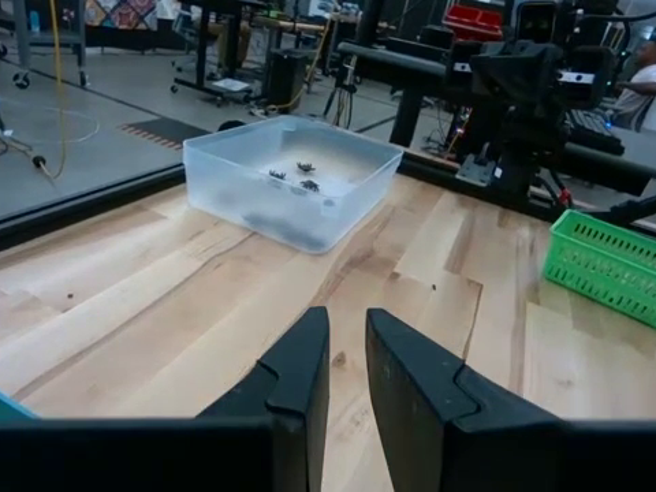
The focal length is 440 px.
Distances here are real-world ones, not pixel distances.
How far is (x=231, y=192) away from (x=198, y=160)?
0.149 ft

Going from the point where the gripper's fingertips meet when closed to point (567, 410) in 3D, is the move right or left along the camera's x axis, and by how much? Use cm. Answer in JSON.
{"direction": "right", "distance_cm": 16.6}

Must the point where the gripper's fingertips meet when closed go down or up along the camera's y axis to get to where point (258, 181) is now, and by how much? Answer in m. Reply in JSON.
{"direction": "up", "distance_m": 0.082}

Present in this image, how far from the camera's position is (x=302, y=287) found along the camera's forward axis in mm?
386

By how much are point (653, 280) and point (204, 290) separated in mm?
422

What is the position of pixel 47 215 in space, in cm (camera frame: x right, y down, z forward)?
(-24.5, -2.7, 37.3)

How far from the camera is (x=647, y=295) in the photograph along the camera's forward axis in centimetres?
44.6

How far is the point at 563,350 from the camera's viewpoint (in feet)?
1.268

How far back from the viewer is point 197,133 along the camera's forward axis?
338.0cm

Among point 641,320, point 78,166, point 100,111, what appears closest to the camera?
point 641,320

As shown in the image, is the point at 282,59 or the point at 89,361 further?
the point at 282,59

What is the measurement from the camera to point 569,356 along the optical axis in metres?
0.380

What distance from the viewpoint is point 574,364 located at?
37.2 cm

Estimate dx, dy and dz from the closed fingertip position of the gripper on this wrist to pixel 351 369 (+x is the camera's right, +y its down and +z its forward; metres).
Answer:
(0.011, 0.066, 0.200)

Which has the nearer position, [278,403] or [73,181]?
[278,403]

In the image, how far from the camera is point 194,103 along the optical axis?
4.128 metres

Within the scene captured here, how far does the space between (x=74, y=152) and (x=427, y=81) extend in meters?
2.423

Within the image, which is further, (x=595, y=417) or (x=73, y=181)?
(x=73, y=181)

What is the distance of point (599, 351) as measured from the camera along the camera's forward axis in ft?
1.300

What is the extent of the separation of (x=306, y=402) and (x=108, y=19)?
616.8 cm

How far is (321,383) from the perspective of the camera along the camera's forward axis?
75mm

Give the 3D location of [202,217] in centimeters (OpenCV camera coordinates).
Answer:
(-13.2, -2.9, 45.9)

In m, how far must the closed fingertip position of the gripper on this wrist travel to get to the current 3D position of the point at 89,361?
0.224

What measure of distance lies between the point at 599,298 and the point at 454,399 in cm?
49.1

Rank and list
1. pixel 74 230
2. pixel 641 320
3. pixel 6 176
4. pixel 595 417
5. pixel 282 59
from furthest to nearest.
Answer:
pixel 282 59 → pixel 6 176 → pixel 641 320 → pixel 74 230 → pixel 595 417

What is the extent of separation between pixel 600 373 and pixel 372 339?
1.168 feet

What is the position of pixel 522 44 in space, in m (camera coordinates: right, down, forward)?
(0.219, -0.227, 0.508)
